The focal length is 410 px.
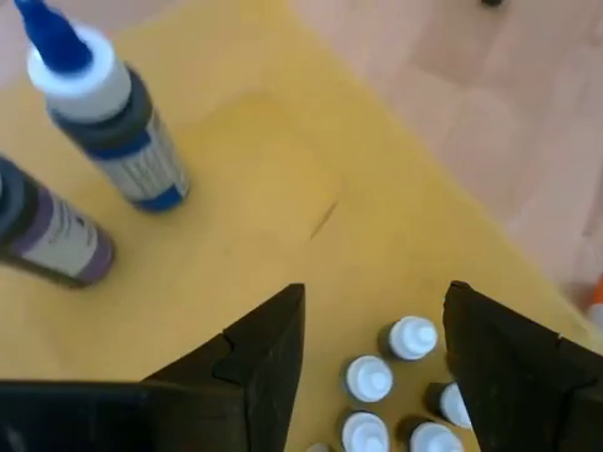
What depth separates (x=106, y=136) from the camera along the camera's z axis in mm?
148

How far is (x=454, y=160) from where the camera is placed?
0.792ft

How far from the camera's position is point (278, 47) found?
0.262 metres

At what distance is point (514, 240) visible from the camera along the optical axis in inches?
8.90

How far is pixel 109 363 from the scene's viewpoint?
19.4cm

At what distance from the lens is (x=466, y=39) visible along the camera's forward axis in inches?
10.77

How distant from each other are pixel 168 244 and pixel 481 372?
0.586ft

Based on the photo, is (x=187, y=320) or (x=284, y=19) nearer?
(x=187, y=320)

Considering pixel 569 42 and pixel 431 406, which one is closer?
pixel 431 406

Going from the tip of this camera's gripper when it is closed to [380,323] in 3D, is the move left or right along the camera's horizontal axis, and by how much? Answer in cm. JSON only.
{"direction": "right", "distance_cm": 2.4}

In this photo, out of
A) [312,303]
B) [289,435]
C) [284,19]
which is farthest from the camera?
[284,19]

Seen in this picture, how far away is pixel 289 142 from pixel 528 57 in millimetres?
180

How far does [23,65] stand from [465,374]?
287 millimetres

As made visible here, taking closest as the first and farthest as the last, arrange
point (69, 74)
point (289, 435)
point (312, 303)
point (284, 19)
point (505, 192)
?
point (69, 74) < point (289, 435) < point (312, 303) < point (505, 192) < point (284, 19)

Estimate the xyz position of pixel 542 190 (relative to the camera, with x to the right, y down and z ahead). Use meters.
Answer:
(0.146, -0.022, 0.238)

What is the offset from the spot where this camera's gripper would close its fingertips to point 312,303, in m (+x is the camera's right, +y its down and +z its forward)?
(-0.011, 0.019, 0.099)

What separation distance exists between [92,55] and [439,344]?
135mm

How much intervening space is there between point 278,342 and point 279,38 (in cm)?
24.0

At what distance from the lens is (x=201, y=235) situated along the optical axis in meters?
0.217

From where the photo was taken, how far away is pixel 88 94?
0.134 meters

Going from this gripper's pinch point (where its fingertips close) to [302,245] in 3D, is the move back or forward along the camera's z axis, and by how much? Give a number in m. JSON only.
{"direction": "forward", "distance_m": 0.109}

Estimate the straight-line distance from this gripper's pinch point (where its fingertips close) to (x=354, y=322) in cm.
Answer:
10.1

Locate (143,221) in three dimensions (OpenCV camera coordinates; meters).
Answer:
(-0.082, -0.002, 0.218)

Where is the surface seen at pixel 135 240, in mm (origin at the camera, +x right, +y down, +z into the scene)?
(-86, 8, 214)

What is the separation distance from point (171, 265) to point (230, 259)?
0.097 feet

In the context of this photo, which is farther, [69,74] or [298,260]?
[298,260]

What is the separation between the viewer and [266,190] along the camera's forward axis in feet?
0.747
